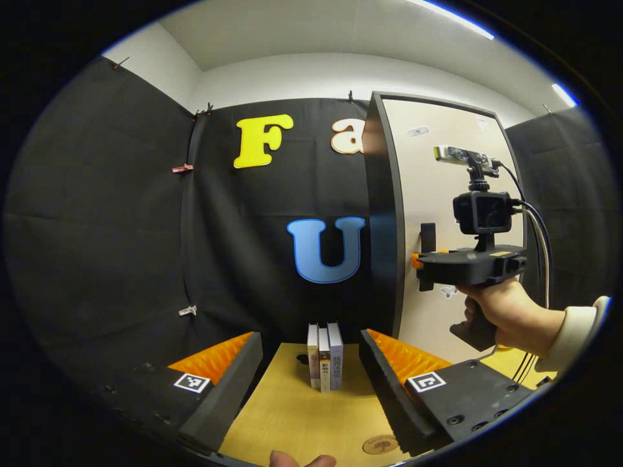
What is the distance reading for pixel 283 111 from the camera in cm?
85.4

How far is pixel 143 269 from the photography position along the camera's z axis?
0.545 m

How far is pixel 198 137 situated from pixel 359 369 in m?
1.379

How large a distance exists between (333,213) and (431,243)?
0.528 meters

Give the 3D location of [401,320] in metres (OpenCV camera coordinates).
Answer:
(0.196, 0.214, 0.384)

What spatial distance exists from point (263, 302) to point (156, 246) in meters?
0.521

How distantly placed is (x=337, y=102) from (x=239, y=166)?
627 millimetres

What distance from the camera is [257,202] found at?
0.843 m

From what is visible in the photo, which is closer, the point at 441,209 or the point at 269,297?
the point at 441,209

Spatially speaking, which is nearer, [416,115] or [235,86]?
[416,115]

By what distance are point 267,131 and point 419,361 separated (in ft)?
3.376

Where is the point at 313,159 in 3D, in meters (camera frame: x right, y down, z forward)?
(0.011, -0.367, 0.850)

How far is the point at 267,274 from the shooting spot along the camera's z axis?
83.8 cm

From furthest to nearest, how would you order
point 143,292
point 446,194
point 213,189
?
1. point 213,189
2. point 143,292
3. point 446,194

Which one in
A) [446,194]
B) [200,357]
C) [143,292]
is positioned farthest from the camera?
[143,292]

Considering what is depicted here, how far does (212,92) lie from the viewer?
862 mm

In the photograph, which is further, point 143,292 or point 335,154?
point 335,154

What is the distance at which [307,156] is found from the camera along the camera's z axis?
85.0 cm

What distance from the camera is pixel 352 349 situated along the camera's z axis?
0.751 m

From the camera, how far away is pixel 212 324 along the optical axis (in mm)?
817

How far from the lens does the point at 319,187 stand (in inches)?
33.28

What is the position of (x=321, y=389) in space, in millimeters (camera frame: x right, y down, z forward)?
(35, 572, 489)

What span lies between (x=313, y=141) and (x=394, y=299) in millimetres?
795
